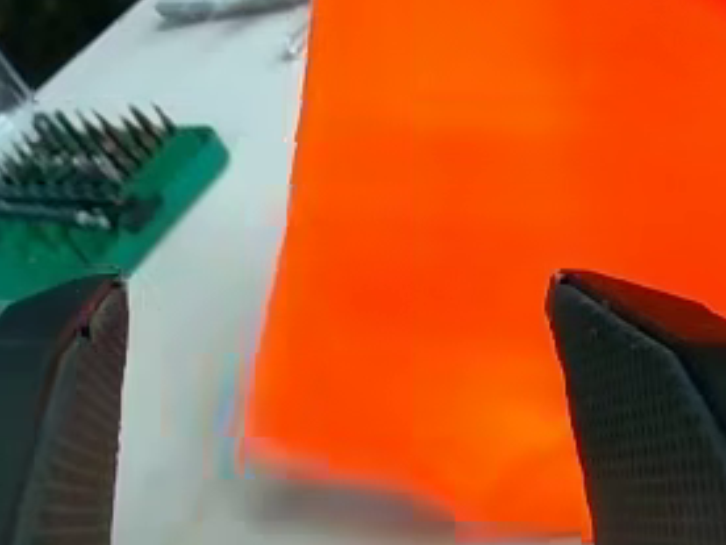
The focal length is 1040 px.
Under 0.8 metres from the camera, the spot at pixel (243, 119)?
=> yes
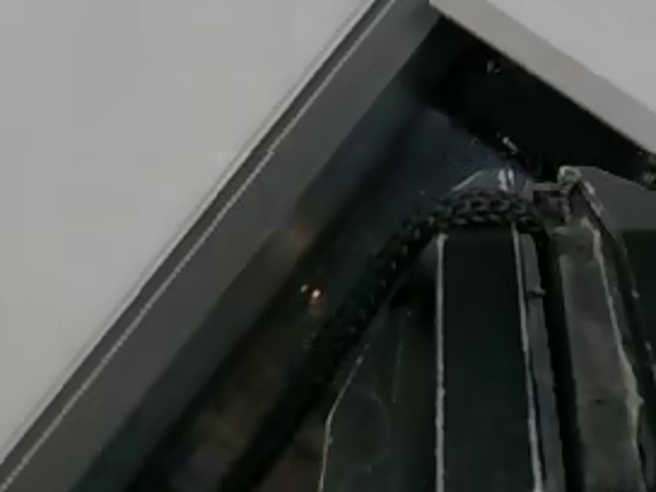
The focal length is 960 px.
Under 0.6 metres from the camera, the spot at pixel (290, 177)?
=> no
